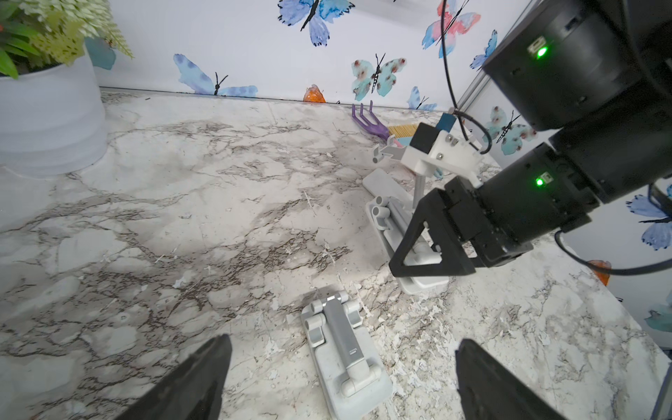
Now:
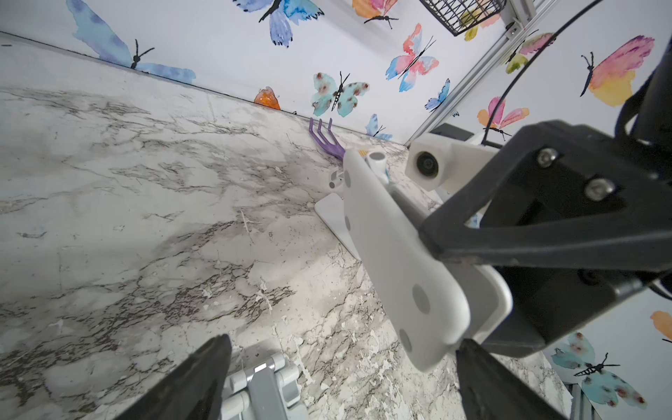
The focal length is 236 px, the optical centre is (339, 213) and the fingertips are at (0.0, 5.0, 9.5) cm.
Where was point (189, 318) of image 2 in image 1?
[279, 267]
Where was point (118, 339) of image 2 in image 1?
[240, 278]
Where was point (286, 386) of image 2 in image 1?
[350, 314]
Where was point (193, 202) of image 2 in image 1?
[270, 188]
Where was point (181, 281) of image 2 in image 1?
[271, 243]
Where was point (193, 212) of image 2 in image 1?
[271, 195]
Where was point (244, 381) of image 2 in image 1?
[320, 306]
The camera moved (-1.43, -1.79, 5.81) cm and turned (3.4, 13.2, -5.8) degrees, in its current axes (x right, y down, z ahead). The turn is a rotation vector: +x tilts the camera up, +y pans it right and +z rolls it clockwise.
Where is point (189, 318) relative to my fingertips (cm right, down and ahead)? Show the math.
Match in image 1: (279, 267)
Lens distortion: small
Without the rotation = (279, 267) rotated by (-3.4, -13.2, 5.8) degrees = (208, 278)
Shift in y = 278 - 318 = -40 px
Pixels from centre = 278 - 213 = 65 px
Depth = (focal length * move down - pixels from centre * move ahead) / shift = (236 * (-1.79) - 65 * 5.81) / (-40) = (-422.44 - 377.65) / (-40) = -800.09 / (-40) = 20.0 cm
Right of the camera ~ -12.8 cm
Down from the camera ~ 8.3 cm
Offset = (right, down, depth) - fingertips = (-12.8, 8.3, 20.0) - (0.0, 5.0, 9.5) = (-12.8, 3.3, 10.5) cm
Between the fingers? no
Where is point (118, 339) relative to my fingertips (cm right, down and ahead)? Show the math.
Match in image 1: (240, 278)
Lens distortion: small
Without the rotation = (240, 278) rotated by (-3.4, -13.2, 5.8) degrees = (157, 289)
Shift in y = 289 - 339 = -50 px
Pixels from centre = 289 - 213 = 76 px
Depth = (focal length * move down - pixels from centre * move ahead) / shift = (236 * (-1.79) - 76 * 5.81) / (-50) = (-422.44 - 441.56) / (-50) = -864 / (-50) = 17.3 cm
Right of the camera ~ -16.3 cm
Down from the camera ~ 8.6 cm
Offset = (right, down, depth) - fingertips = (-16.3, 8.6, 17.3) - (0.0, 5.0, 9.5) = (-16.3, 3.6, 7.8) cm
Between the fingers? no
